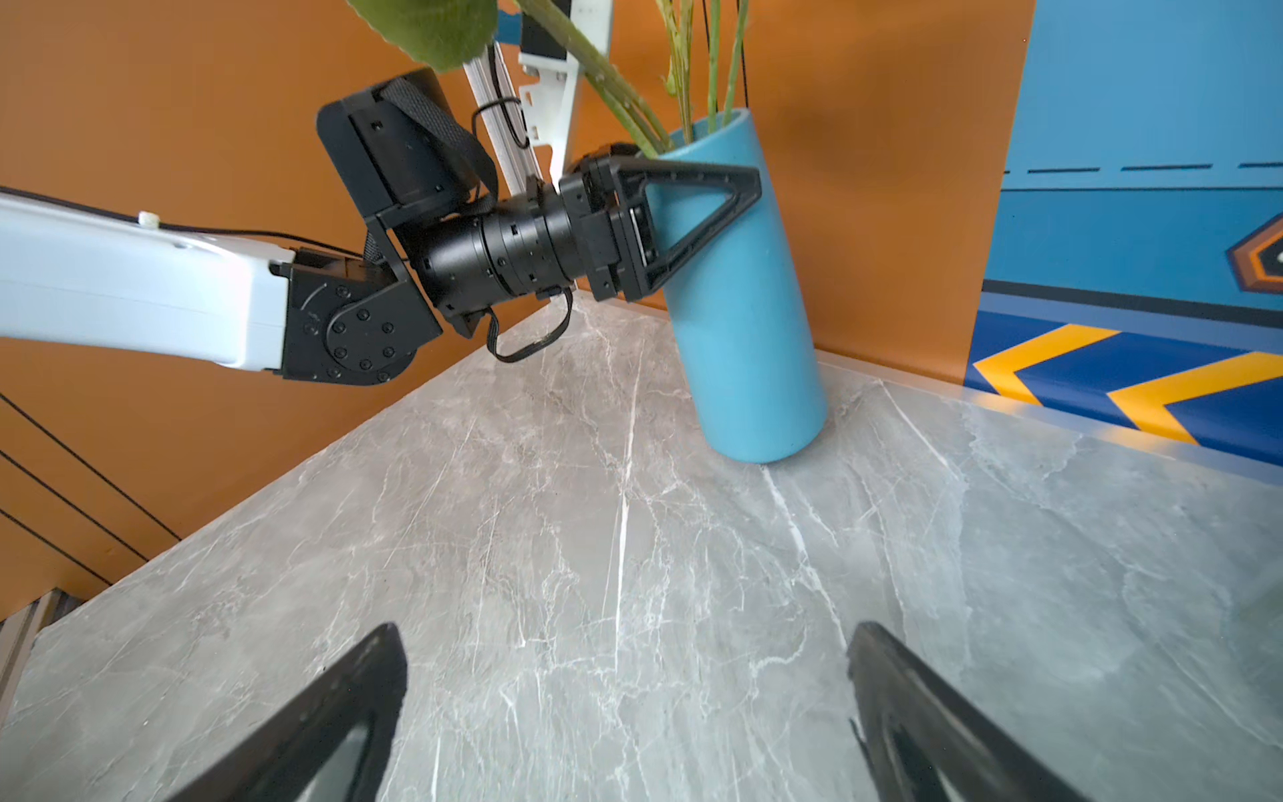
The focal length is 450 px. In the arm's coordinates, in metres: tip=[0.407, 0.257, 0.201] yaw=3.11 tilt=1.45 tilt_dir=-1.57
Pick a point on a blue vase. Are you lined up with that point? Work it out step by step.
Blue vase: at (746, 332)
Where the gripper would land, going straight down: below the picture
Offset right in the picture ≈ 0.068 m
Offset up in the picture ≈ 0.208 m
Picture right, in the arm's axes = (cos(yaw), sin(yaw)) = (cos(3.11), sin(3.11)) = (-1.000, 0.032)
Picture up, in the arm's axes = (-sin(yaw), cos(yaw)) = (-0.032, -1.000)
Move = offset right · picture right + offset up · picture up = 0.068 · (-1.000, 0.032) + 0.208 · (-0.032, -1.000) = (-0.075, -0.206) m
Target = tip + move = (0.407, 0.257) + (-0.075, -0.206) = (0.332, 0.051) m
Distance to move = √((-0.075)² + (-0.206)²) = 0.219 m
Lined up (within 0.02 m)? 0.219 ≥ 0.02, so no
